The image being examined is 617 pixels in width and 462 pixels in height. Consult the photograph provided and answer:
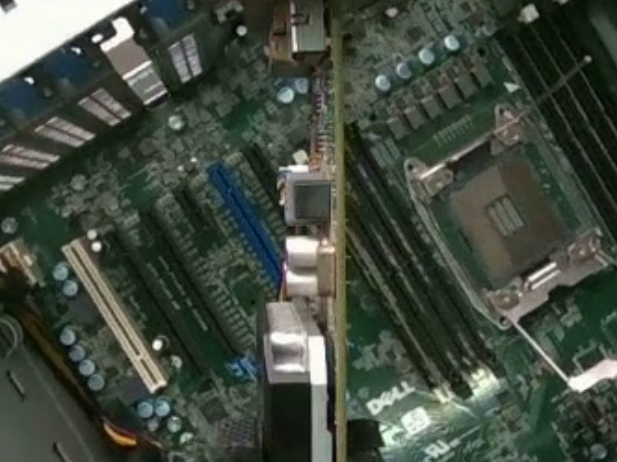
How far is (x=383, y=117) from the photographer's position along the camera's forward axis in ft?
1.253

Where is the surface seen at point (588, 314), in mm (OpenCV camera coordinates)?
(148, 44, 397)

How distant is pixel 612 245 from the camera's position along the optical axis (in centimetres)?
39.6

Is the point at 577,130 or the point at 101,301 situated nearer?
the point at 101,301

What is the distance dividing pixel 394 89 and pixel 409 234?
0.247 ft

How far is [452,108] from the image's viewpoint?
385 millimetres

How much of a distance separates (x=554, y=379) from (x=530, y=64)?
16.7 cm

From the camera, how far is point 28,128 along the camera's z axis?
269 millimetres

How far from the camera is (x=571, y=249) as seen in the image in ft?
1.281

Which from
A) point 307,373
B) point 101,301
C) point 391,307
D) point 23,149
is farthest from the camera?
point 391,307

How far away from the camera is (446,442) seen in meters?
0.392

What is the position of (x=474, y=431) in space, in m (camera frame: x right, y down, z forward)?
(0.087, 0.106, 0.393)

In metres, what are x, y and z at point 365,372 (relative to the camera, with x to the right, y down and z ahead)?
(0.029, 0.074, 0.386)

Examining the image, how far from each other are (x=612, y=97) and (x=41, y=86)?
28.9 cm

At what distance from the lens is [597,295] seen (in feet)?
1.304

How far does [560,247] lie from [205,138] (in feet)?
0.635

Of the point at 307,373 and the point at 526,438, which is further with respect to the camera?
the point at 526,438

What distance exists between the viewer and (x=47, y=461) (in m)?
0.299

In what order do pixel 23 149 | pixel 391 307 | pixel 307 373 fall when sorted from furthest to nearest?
pixel 391 307, pixel 23 149, pixel 307 373

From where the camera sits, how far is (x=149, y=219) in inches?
14.32

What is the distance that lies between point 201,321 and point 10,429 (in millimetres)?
116

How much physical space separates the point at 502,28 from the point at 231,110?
147mm
